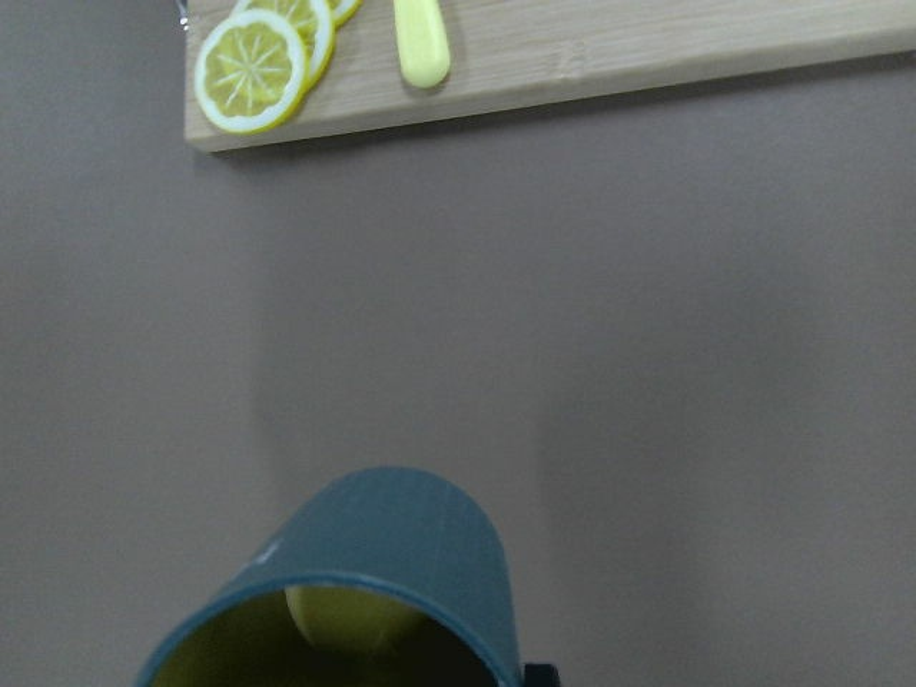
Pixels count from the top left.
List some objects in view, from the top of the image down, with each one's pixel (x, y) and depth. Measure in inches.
1. yellow handled knife: [422, 47], 11.1 in
2. wooden cutting board: [507, 55], 11.1 in
3. lemon slice: [251, 72], 11.9 in

